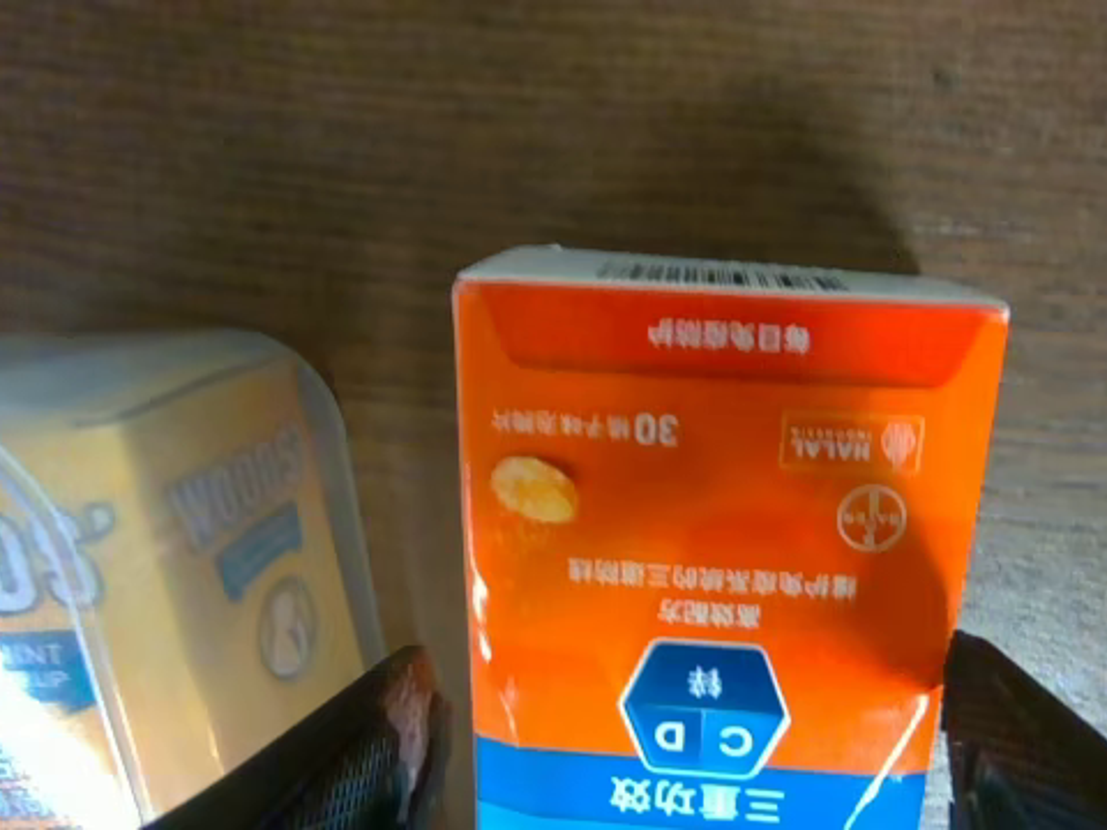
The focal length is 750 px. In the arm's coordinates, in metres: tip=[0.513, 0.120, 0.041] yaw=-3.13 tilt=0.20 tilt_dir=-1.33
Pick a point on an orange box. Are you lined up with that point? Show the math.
Orange box: pixel (725, 577)
Spot straight below the gripper: (660, 657)
Gap right in the picture ~ 0.008 m
Gap up in the picture ~ 0.013 m
Picture right, in the arm's axes = (cos(yaw), sin(yaw)) = (cos(-3.13), sin(-3.13)) = (-1.000, -0.012)
Picture up, in the arm's axes = (-sin(yaw), cos(yaw)) = (0.012, -1.000)
Move = gap right * picture right + gap up * picture up = 0.008 * (-1.000, -0.012) + 0.013 * (0.012, -1.000) = (-0.008, -0.013) m
Goal = tip + move = (0.513, 0.120) + (-0.008, -0.013) = (0.505, 0.107) m
Length of the move = sqrt((-0.008)**2 + (-0.013)**2) = 0.015 m
Lined up (within 0.02 m)? 0.015 < 0.02, so yes
